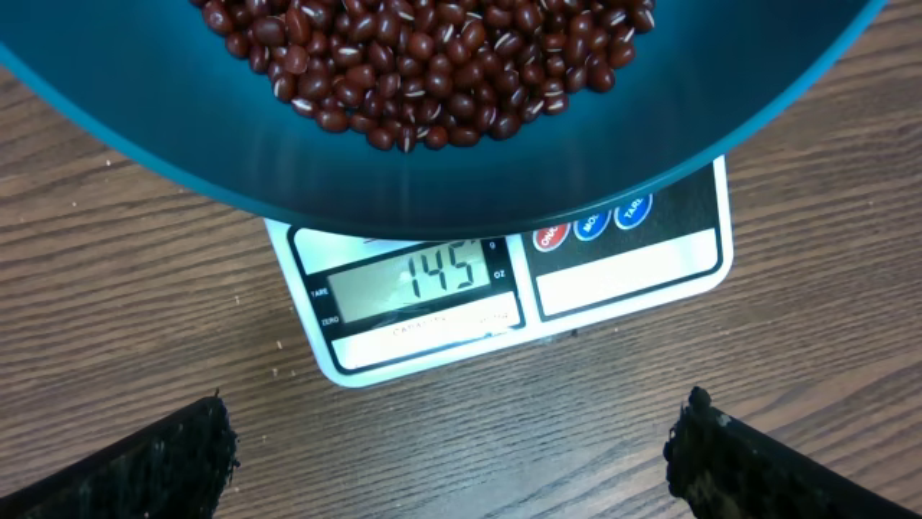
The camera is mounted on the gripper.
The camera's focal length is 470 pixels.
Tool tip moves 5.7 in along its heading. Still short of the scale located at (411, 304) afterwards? No.
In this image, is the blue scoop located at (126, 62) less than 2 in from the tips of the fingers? No.
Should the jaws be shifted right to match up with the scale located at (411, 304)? No.
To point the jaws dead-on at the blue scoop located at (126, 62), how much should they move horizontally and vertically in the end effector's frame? Left 2.4 in, up 2.7 in.
